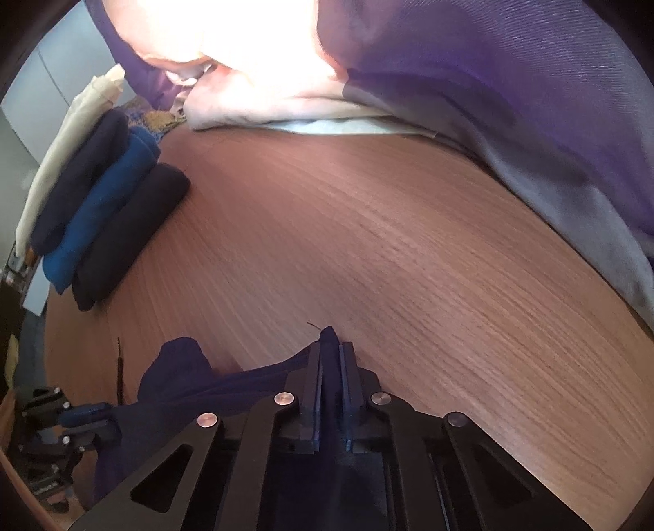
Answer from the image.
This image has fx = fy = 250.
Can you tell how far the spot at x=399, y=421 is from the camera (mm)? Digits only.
67
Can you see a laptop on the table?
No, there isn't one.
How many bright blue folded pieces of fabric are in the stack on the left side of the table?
There is one bright blue folded piece in the stack.
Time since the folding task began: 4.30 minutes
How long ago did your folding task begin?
The folding task began 4.30 minutes ago.
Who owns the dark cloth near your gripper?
I can't tell from the photo.
